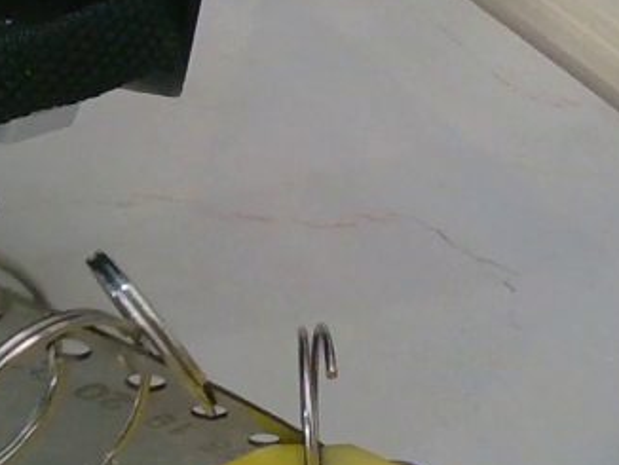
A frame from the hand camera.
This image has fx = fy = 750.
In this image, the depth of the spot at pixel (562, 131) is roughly 48.6 centimeters.
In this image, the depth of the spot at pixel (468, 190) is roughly 41.2 centimeters.
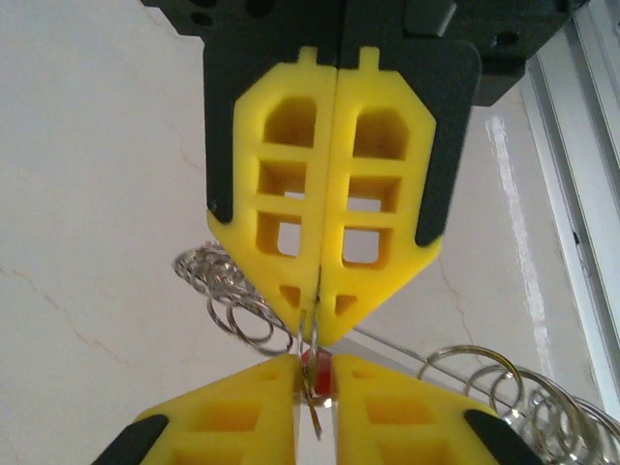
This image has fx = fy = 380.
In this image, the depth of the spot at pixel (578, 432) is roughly 22.8 centimeters.
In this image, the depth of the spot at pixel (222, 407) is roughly 7.1 centimeters.
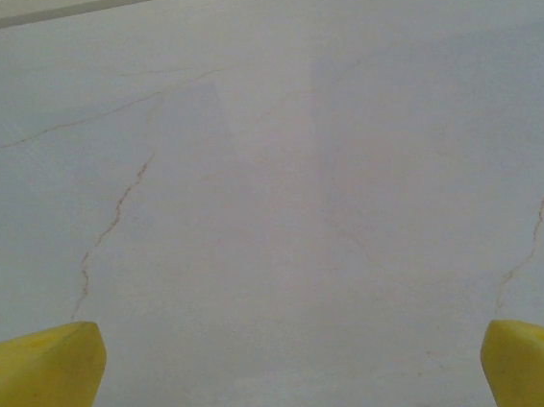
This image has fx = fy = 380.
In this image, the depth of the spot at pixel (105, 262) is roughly 18.6 centimeters.
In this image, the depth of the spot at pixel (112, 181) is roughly 21.8 centimeters.
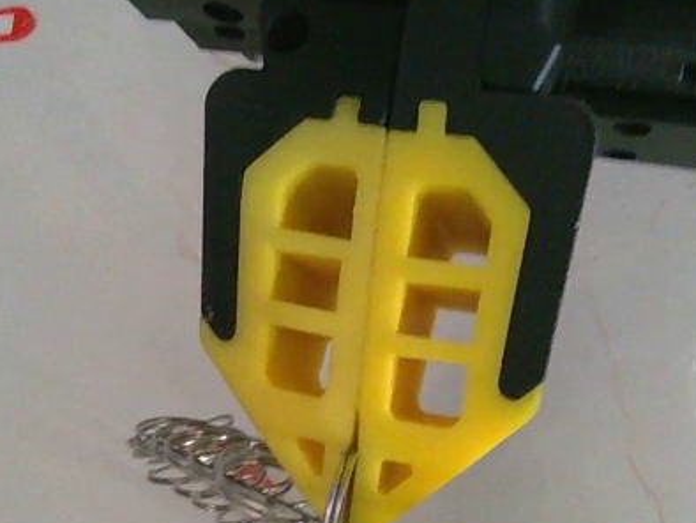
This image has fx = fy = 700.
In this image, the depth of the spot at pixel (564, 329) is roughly 26.7 centimeters.
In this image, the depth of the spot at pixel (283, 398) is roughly 10.3 centimeters.
